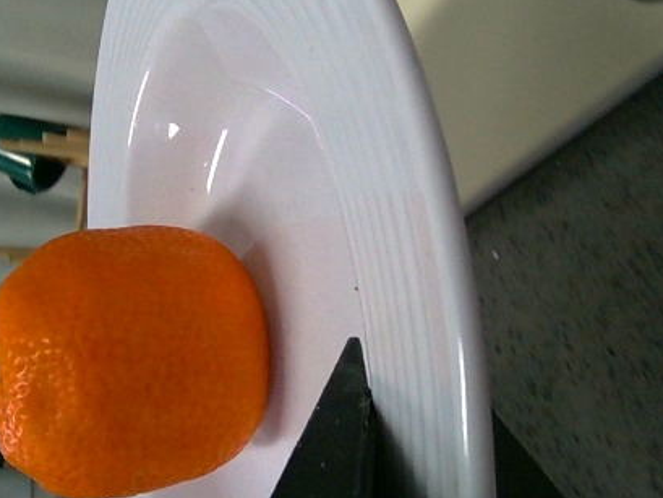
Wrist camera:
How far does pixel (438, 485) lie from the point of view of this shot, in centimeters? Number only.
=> 7.0
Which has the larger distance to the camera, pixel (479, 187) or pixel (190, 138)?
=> pixel (479, 187)
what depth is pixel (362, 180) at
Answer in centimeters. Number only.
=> 8.2
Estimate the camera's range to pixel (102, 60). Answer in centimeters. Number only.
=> 21.0
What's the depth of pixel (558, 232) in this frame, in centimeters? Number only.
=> 22.0
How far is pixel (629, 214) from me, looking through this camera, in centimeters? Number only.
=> 19.6
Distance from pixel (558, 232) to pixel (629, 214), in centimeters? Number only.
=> 2.8
